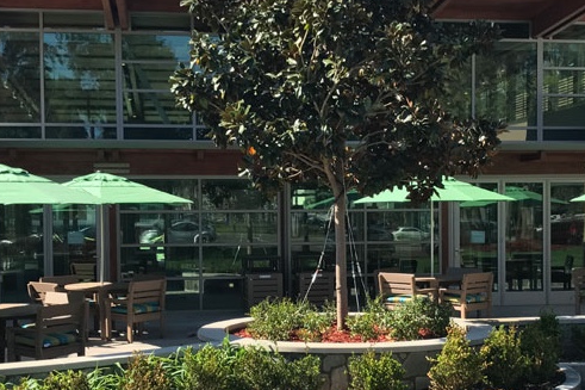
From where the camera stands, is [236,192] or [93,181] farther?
[236,192]

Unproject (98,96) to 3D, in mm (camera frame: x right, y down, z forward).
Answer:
(-3831, -1951, 14037)

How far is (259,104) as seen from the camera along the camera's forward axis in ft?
23.3

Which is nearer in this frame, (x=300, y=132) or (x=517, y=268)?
(x=300, y=132)

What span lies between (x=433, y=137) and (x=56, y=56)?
382 inches

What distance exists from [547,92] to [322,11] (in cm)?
993

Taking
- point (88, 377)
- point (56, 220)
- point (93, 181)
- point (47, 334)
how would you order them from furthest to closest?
point (56, 220)
point (93, 181)
point (47, 334)
point (88, 377)

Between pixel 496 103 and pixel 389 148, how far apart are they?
818 cm

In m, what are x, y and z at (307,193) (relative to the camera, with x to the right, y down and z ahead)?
(0.30, -0.02, 13.40)

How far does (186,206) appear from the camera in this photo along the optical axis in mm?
13347

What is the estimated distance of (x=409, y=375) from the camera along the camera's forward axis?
6.84m

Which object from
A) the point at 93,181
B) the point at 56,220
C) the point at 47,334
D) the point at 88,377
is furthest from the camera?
the point at 56,220

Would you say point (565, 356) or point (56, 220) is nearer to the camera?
point (565, 356)

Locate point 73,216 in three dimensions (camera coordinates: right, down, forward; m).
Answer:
(-4.10, 0.40, 13.28)

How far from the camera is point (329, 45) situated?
269 inches

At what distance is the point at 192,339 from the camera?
10.1 m

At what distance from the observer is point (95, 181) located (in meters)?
10.3

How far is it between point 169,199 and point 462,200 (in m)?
4.37

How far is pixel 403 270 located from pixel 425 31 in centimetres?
706

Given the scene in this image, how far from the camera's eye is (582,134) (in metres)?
15.3

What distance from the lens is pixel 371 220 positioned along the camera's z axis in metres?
13.8

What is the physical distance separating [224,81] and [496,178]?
26.9 ft

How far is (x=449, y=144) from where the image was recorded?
7311 millimetres
